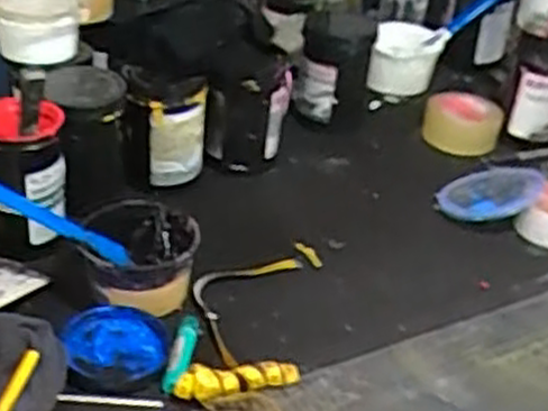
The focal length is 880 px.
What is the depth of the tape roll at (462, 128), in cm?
131.2
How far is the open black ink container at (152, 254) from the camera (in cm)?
99.8
